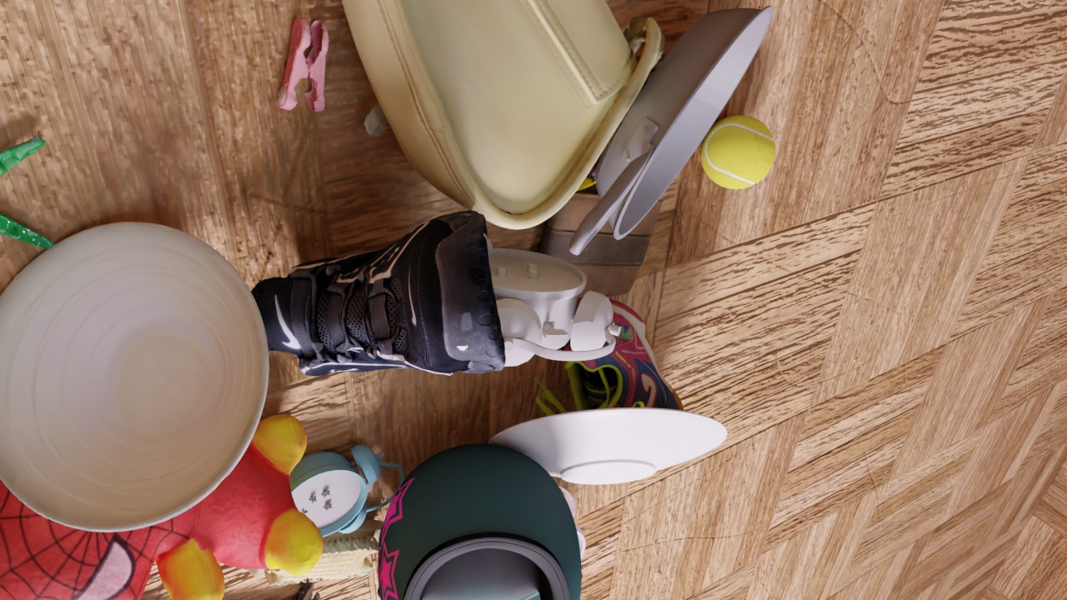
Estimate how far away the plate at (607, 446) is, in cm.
73.1
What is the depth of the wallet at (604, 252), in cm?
67.9
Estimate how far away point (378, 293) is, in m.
0.429
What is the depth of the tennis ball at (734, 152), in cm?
68.7
